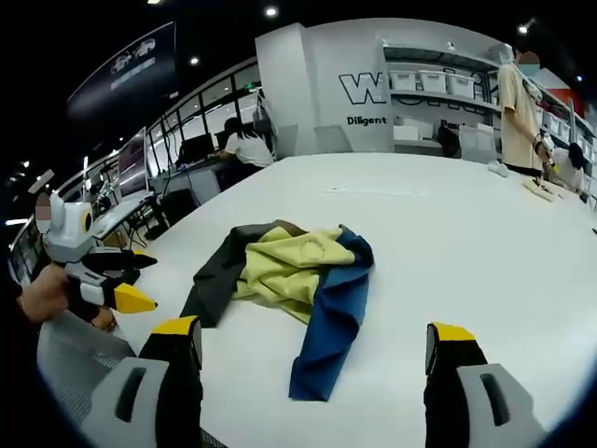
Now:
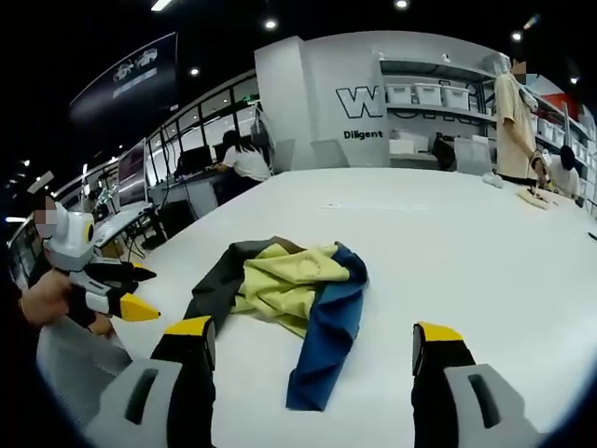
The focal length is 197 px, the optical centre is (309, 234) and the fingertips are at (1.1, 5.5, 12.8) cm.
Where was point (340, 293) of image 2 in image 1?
[345, 277]
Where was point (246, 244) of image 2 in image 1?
[248, 227]
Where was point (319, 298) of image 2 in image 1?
[323, 282]
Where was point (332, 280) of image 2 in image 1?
[336, 263]
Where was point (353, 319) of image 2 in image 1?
[358, 304]
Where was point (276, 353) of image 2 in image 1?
[278, 340]
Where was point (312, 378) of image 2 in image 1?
[317, 366]
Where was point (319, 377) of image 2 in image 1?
[324, 365]
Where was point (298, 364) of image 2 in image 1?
[301, 351]
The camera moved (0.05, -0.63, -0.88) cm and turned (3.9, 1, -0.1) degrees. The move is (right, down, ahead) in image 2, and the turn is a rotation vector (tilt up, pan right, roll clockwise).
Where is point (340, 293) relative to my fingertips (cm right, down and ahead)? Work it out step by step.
In image 1: (345, 277)
Lens distortion: small
With the camera's turn undone = (345, 277) rotated by (-3.9, -1, 0.1) degrees = (342, 291)
Shift in x = 342 − 340 = 2 px, too small to triangulate
Depth ≈ 22.6 cm
Right of the camera ≈ 3.6 cm
Down from the camera ≈ 7.1 cm
Offset = (right, down, depth) − fingertips = (3.6, 7.1, 22.6) − (1.1, 5.5, 12.8) = (2.5, 1.6, 9.8) cm
Would closing now pinch that exact spot? no
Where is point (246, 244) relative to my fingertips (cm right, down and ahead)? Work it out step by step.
In image 1: (248, 227)
Lens distortion: small
With the camera's turn undone = (248, 227) rotated by (-3.9, -1, 0.1) degrees = (244, 240)
Shift in y = 240 − 244 = -4 px, too small to triangulate
Depth ≈ 32.1 cm
Right of the camera ≈ -10.7 cm
Down from the camera ≈ 1.7 cm
Offset = (right, down, depth) − fingertips = (-10.7, 1.7, 32.1) − (1.1, 5.5, 12.8) = (-11.8, -3.8, 19.3) cm
Would closing now pinch that exact spot? no
